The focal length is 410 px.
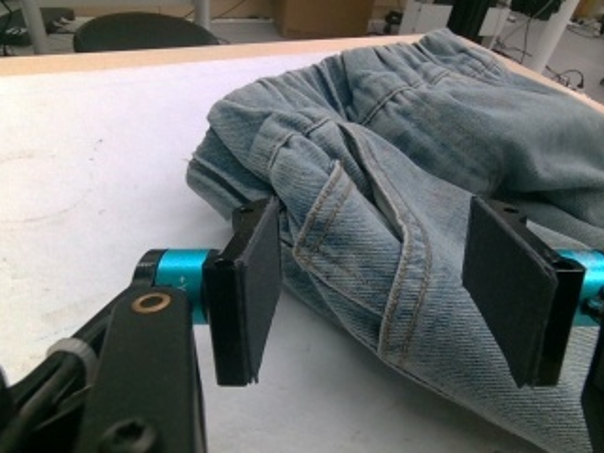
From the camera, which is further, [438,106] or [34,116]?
[34,116]

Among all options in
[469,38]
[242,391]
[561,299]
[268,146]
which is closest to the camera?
[561,299]

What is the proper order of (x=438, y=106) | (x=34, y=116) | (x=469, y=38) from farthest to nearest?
(x=469, y=38) → (x=34, y=116) → (x=438, y=106)

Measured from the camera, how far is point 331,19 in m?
2.375

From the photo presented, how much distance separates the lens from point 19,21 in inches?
71.26

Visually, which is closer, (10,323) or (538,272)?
(538,272)

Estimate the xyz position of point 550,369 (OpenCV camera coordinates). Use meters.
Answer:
(0.046, 0.027, 0.072)

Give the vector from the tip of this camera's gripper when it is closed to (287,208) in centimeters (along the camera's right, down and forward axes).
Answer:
(-2.5, -0.8, 4.2)

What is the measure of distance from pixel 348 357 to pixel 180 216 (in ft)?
0.336

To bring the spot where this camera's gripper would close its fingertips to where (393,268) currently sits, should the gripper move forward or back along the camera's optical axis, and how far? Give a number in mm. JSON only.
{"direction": "forward", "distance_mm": 27}

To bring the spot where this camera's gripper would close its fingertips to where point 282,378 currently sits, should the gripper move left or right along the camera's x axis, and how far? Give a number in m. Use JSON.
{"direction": "left", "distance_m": 0.026}

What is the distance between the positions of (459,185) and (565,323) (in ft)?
0.461

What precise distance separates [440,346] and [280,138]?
0.097 meters

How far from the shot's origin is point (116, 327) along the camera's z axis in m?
0.063

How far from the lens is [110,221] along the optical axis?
0.626 ft

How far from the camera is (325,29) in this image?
2.406 metres

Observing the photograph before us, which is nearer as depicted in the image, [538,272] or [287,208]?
[538,272]

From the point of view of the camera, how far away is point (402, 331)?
0.424 feet

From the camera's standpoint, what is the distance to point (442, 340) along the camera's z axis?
12.2 cm

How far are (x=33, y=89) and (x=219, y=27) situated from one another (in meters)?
2.340

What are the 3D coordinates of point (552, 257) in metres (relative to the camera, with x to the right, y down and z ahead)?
(0.046, 0.006, 0.071)

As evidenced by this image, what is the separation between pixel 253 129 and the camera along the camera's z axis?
0.171 m

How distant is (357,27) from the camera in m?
2.444

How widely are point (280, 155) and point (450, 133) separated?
0.096 metres

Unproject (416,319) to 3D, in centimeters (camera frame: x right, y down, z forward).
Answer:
(3.6, 3.0, 12.8)

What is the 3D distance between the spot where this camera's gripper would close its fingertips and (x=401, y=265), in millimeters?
29

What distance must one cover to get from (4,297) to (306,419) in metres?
0.116
